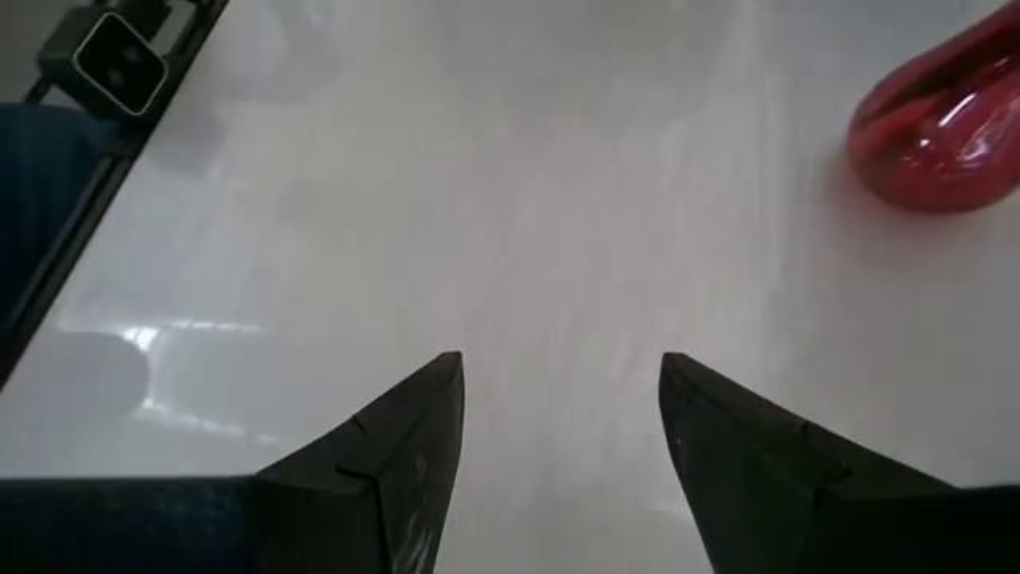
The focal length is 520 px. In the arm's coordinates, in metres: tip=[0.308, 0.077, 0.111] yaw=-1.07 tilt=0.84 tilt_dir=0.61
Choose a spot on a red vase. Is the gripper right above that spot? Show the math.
Red vase: pixel (933, 136)
Where the gripper would land: (581, 462)
Error right in the picture ≈ 0.144 m
Error up in the picture ≈ 0.111 m
Picture right, in the arm's axes = (cos(yaw), sin(yaw)) = (cos(-1.07), sin(-1.07)) = (0.480, -0.877)
Picture up, in the arm's axes = (-sin(yaw), cos(yaw)) = (0.877, 0.480)
Move = error right × picture right + error up × picture up = 0.144 × (0.480, -0.877) + 0.111 × (0.877, 0.480) = (0.166, -0.073) m
Goal = tip + move = (0.308, 0.077) + (0.166, -0.073) = (0.474, 0.004) m
Distance to move = √(0.166² + (-0.073)²) = 0.181 m
Lined up (within 0.02 m)? 0.181 ≥ 0.02, so no
